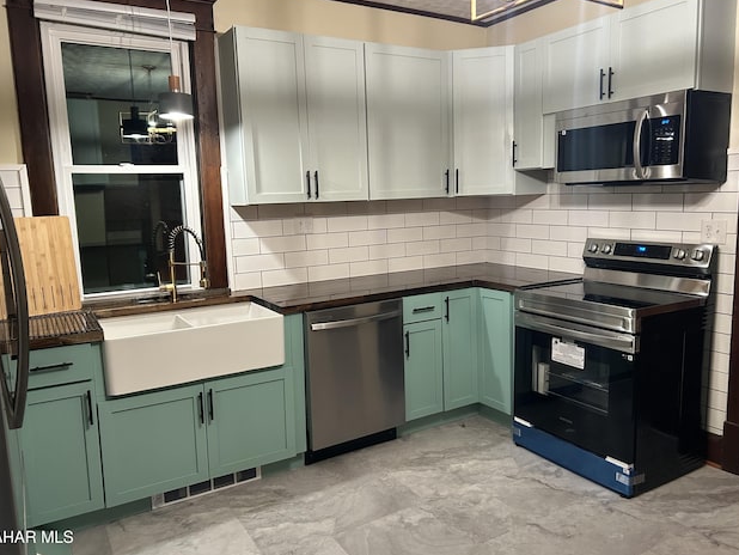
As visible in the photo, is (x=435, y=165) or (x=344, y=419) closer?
(x=344, y=419)

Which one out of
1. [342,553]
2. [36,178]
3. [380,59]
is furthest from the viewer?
[380,59]

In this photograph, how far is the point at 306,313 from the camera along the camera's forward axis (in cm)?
296

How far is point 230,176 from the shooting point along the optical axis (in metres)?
3.26

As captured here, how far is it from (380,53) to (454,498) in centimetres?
242

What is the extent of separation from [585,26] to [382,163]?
1.30 meters

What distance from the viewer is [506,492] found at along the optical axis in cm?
280

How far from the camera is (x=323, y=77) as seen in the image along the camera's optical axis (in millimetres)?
3236

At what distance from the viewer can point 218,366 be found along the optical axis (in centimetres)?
271

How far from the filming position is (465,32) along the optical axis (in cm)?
408

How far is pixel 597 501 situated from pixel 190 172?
8.58 ft

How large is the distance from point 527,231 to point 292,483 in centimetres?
220

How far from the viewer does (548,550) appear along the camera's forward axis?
92.2 inches

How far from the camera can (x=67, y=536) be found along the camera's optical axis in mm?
2498

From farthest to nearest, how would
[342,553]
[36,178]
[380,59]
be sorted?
1. [380,59]
2. [36,178]
3. [342,553]

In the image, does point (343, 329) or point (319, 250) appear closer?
point (343, 329)

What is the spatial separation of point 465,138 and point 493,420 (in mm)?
1758

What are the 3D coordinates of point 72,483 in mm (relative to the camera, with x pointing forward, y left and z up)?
(2462, 1224, -850)

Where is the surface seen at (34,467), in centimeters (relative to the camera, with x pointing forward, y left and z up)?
(237, 133, -75)

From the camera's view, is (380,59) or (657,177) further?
(380,59)

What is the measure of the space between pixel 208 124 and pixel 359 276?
1.28m

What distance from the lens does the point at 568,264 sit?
3.69 metres

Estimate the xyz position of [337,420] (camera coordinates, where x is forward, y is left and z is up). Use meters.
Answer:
(3.11, 0.16, -0.74)
